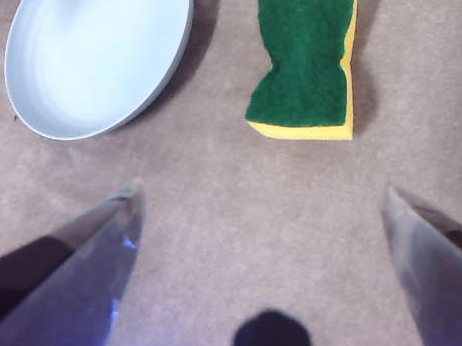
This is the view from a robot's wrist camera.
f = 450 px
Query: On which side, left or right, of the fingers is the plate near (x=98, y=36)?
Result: Left.
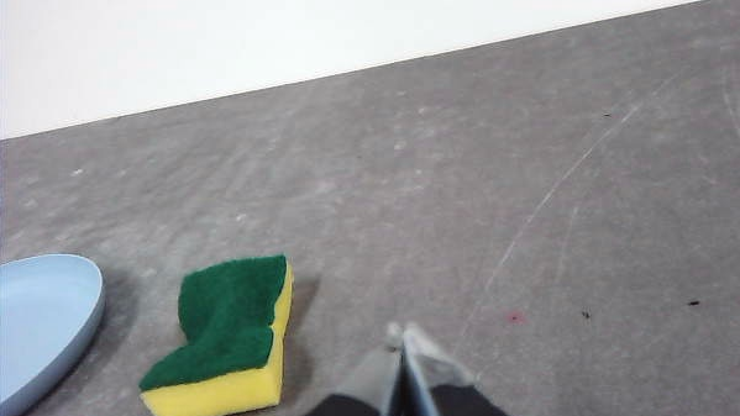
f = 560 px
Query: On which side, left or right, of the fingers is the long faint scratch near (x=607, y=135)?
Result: Right.
